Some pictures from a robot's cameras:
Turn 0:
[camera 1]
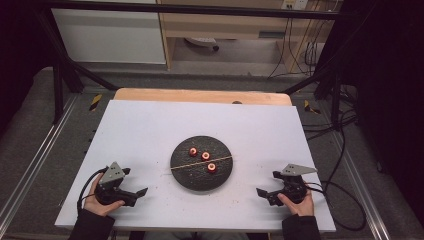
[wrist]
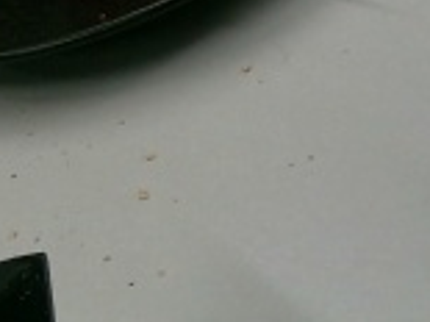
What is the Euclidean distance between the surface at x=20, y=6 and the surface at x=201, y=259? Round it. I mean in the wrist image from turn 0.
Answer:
That's roughly 12 cm.
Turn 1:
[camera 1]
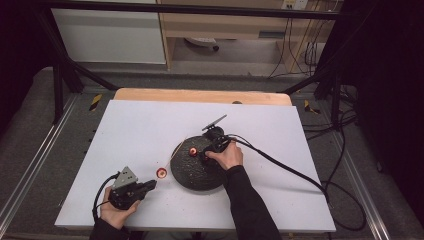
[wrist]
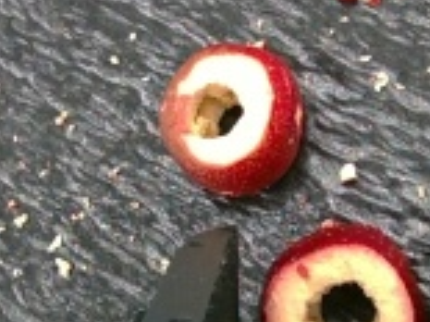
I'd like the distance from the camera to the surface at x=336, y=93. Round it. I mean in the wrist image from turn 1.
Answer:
Estimated at 12 cm.
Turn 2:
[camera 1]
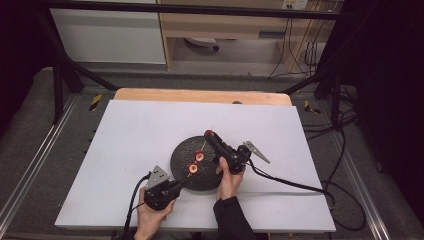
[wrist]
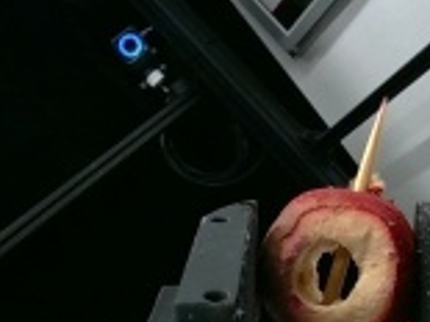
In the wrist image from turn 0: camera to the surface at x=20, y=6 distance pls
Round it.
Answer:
Roughly 22 cm.
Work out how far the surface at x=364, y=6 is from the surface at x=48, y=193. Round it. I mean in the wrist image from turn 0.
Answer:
Estimated: 11 cm.
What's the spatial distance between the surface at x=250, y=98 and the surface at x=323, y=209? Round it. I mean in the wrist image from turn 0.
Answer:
I'd say 5 cm.
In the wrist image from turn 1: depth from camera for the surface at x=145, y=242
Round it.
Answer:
Estimated at 13 cm.
